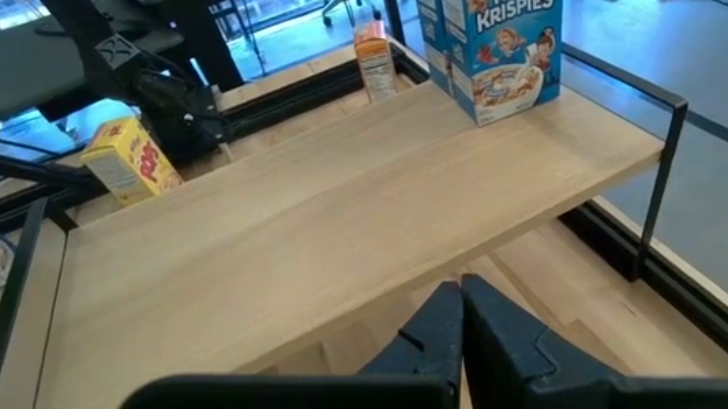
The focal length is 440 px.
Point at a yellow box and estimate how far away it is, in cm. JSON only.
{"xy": [124, 158], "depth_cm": 50.2}
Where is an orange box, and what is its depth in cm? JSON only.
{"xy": [372, 44], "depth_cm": 56.6}
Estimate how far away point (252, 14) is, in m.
3.324
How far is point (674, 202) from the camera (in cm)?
160.1
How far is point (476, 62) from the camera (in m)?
0.307
